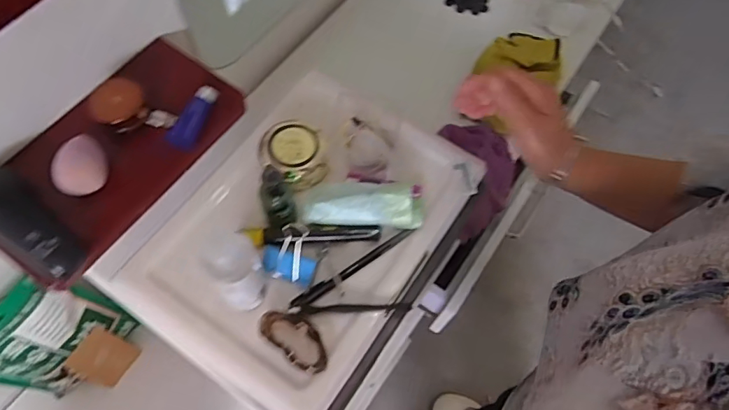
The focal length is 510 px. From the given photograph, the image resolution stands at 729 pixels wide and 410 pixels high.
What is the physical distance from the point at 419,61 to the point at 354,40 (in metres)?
0.130

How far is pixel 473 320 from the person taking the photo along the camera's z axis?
1.310 m

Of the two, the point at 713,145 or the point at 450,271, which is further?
the point at 713,145

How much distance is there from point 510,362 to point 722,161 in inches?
44.84

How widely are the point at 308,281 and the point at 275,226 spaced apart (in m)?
0.064

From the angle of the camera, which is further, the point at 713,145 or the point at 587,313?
the point at 713,145

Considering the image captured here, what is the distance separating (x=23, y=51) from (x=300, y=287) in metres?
0.435

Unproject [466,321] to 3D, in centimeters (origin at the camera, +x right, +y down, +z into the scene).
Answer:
(26.3, 29.9, 130.6)

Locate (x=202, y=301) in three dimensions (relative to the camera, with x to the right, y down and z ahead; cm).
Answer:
(-14.9, 8.9, 46.9)

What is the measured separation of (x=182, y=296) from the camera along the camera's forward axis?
0.471 metres

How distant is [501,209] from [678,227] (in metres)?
0.340

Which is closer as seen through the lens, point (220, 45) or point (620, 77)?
point (220, 45)

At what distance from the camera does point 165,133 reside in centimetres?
49.7

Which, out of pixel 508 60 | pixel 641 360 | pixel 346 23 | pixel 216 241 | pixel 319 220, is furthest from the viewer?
pixel 346 23

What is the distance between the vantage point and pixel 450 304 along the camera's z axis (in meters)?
0.727

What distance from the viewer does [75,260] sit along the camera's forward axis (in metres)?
0.440

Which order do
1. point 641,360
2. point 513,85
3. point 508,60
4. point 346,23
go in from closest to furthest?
1. point 641,360
2. point 513,85
3. point 508,60
4. point 346,23

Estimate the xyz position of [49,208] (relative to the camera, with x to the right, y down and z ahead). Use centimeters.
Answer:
(-28.1, 0.3, 45.4)

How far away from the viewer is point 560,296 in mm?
452

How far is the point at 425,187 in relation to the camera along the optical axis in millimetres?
518

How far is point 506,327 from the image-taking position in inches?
51.87

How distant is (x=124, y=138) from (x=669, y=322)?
1.528 ft

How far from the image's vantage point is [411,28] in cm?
90.6
